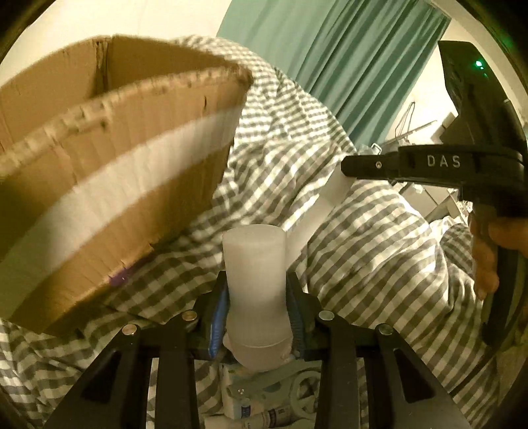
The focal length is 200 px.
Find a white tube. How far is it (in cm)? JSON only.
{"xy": [259, 335], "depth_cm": 10.4}
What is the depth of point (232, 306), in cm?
10.3
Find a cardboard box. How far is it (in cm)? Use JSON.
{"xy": [118, 131], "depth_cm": 6.5}
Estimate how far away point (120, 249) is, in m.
0.118
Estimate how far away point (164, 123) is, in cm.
8.4
